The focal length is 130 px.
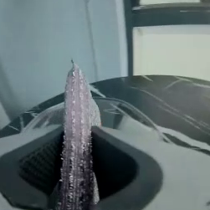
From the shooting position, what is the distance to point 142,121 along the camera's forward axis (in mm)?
301

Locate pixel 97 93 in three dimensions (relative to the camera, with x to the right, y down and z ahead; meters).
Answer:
(-0.023, -0.033, 0.394)

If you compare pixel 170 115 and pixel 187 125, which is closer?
pixel 187 125

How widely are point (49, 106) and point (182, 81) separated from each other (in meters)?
0.42

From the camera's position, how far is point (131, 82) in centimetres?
42.3

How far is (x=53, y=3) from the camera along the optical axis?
1.067ft

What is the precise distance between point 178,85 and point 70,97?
0.38m

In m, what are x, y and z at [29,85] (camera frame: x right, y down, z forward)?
(-0.439, -0.092, 0.659)

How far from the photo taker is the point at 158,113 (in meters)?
0.31

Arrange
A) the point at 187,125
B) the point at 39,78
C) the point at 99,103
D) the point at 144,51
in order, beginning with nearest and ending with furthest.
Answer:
the point at 187,125
the point at 99,103
the point at 39,78
the point at 144,51

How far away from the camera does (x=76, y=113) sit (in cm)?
10.1

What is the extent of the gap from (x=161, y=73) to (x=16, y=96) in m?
1.00

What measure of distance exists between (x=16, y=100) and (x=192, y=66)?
1.22 meters

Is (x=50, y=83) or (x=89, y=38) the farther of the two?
(x=50, y=83)

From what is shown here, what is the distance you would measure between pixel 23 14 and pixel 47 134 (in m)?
0.57

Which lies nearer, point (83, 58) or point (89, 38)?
point (89, 38)

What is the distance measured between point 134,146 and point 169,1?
75.2 centimetres

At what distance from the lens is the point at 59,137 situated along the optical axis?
0.10 meters

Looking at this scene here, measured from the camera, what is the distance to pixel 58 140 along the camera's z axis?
0.308ft

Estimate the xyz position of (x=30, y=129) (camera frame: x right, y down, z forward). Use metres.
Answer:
(-0.184, 0.072, 0.299)

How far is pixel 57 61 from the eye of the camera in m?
0.50

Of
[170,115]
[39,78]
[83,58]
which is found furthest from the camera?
[39,78]

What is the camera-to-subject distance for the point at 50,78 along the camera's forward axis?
573 mm
